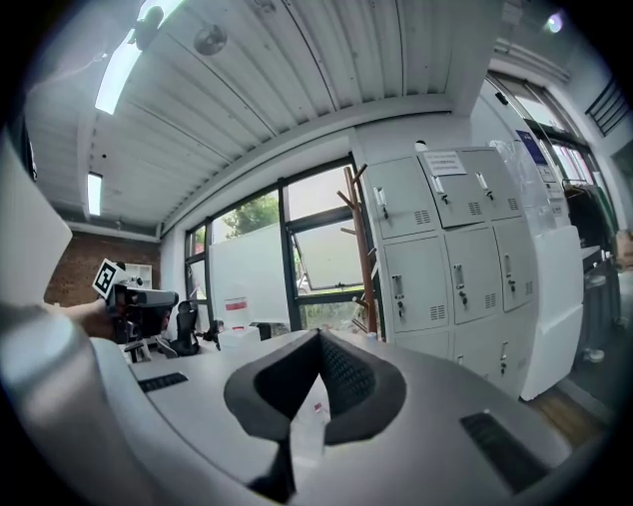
Work out how far the spot at (298, 149) is from the camera's viewpoint. Give it in meters. -> 1.6 m.
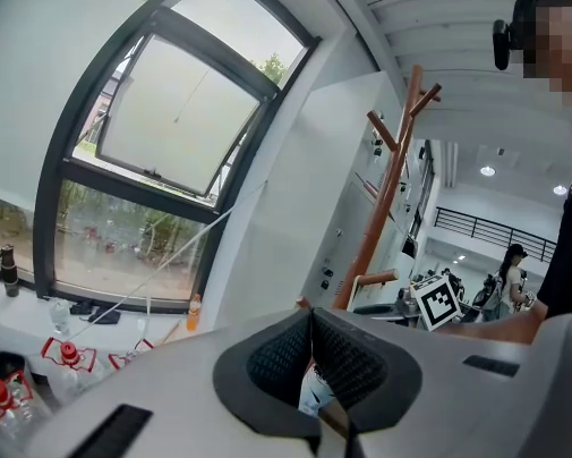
Work out how far the spot at (452, 193) is from the camera's viewpoint. Give it in meters. -> 4.5 m.
